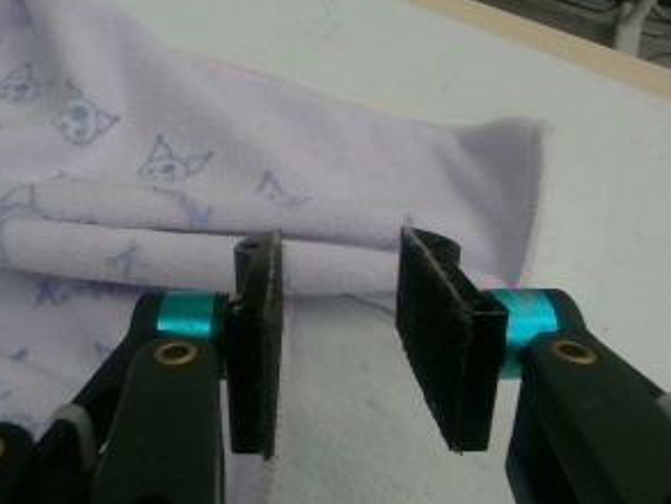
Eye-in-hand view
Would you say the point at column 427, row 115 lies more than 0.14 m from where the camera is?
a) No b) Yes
b)
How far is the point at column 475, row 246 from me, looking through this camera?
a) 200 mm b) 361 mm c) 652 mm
a)
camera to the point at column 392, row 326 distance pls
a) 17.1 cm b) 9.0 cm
a)
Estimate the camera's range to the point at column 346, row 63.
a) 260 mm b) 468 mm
a)
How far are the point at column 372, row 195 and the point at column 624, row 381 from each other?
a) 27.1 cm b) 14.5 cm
b)
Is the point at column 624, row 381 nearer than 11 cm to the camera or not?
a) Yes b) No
a)
